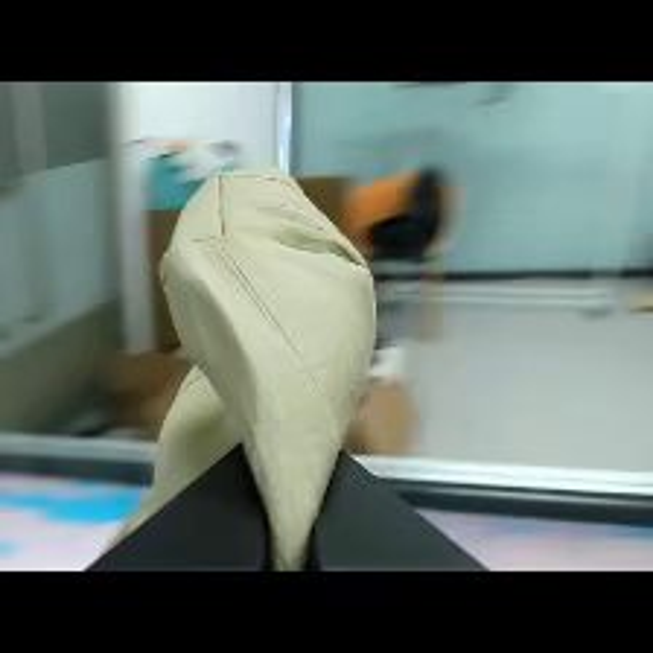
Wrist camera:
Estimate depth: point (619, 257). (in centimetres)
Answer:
243.2
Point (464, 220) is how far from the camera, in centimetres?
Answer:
250.3
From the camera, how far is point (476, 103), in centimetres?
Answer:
236.2
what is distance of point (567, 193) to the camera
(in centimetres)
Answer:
239.8
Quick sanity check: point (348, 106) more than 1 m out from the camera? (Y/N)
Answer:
Y
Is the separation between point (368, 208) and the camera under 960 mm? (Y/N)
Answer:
N
